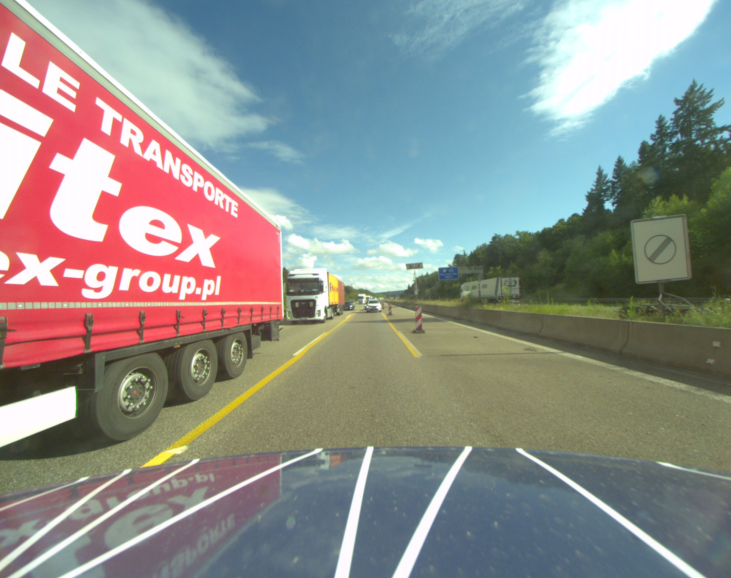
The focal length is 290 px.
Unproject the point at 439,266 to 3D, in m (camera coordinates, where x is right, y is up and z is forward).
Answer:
(17.91, 5.19, 70.16)

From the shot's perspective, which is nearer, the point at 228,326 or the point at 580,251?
the point at 228,326

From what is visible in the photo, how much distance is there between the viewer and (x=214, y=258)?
5.20 meters

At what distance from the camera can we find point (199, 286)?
4708 mm

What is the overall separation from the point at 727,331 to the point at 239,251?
9740 millimetres

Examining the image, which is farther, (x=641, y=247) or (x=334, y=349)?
(x=334, y=349)

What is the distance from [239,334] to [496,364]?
19.7ft

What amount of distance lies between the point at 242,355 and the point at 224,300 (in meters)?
1.51

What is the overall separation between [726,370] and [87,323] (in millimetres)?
9214

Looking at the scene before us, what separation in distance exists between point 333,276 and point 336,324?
686cm

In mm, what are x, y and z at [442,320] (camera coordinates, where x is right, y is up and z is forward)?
(5244, -2174, 19578)

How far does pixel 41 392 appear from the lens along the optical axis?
111 inches

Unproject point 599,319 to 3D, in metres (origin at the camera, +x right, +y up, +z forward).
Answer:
(7.00, -0.91, 8.53)

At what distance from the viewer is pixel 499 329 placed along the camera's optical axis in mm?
13672

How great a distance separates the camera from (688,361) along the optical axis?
5503mm

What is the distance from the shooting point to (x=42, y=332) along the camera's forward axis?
2.58m

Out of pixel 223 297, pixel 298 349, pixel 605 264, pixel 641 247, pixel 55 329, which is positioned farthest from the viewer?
pixel 605 264

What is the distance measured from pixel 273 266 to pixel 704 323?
9.94m

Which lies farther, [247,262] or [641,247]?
[641,247]

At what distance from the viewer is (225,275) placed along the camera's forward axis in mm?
5575

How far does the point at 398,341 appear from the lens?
11.1m

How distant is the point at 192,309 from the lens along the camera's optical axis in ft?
14.7

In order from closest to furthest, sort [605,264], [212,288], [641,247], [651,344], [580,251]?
[212,288] < [651,344] < [641,247] < [605,264] < [580,251]
